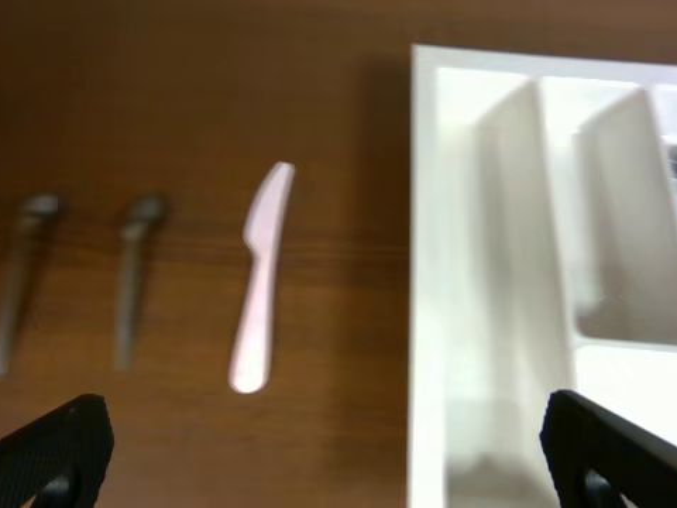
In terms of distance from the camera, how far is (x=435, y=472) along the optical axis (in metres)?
0.229

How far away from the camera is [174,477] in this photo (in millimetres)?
271

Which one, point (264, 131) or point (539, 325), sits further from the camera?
point (264, 131)

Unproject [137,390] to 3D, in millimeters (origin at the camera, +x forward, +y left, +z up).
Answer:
(289, 129, -87)

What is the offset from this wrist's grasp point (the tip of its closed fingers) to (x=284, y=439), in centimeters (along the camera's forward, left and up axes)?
(18.6, 3.1, -8.1)

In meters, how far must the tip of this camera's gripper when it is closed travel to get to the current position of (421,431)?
0.160

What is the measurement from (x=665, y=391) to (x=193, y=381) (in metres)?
0.299

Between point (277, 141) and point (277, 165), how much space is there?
0.023m

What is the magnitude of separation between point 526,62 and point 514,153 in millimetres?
68

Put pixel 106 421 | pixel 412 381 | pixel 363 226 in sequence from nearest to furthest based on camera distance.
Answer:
pixel 106 421
pixel 412 381
pixel 363 226

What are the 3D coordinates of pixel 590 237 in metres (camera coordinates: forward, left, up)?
(0.345, -0.188, 0.012)

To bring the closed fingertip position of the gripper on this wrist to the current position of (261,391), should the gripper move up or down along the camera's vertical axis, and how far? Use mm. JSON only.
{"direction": "down", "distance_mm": 54}

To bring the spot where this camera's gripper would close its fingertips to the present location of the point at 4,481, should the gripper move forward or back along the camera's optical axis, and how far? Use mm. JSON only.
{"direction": "back", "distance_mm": 30}

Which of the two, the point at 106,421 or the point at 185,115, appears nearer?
the point at 106,421

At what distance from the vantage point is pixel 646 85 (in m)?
0.342

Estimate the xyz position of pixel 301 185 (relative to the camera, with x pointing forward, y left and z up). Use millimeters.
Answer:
(352, 29, 52)

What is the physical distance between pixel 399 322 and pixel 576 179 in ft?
0.615

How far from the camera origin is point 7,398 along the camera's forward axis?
11.15 inches

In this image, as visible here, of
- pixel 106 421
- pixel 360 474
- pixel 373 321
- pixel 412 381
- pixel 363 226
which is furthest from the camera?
pixel 363 226

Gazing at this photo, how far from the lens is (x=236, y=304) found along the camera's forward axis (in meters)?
0.313

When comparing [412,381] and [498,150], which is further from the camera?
[498,150]

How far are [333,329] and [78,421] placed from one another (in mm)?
231

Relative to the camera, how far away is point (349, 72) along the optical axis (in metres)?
0.397

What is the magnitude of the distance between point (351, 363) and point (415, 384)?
0.212 feet

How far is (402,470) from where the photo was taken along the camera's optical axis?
27.7 centimetres

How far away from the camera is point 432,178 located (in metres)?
0.302

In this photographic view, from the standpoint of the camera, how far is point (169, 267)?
321mm
